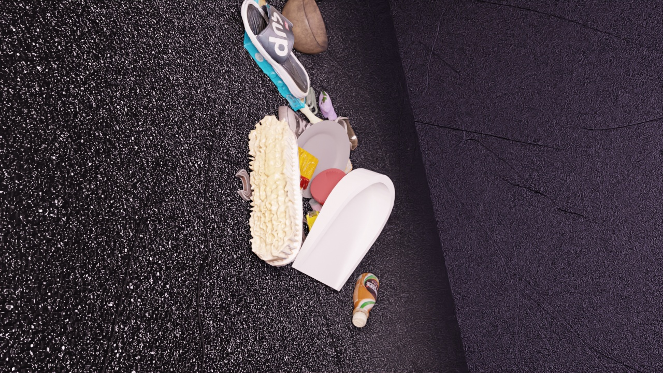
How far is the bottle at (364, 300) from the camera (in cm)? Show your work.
Opposite edges: (369, 272), (359, 327)
True size across the line of sight ≈ 13.9 cm
Apparent size = √((369 − 359)² + (327 − 272)²) = 56 px
Focal length ≈ 480 px
Depth = focal length × true size / apparent size = 480 × 13.9 / 56 = 119.1 cm
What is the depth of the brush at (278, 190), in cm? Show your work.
Opposite edges: (273, 115), (273, 266)
True size across the line of sight ≈ 26.0 cm
Apparent size = 266 − 115 = 151 px
Depth = focal length × true size / apparent size = 480 × 26.0 / 151 = 82.6 cm
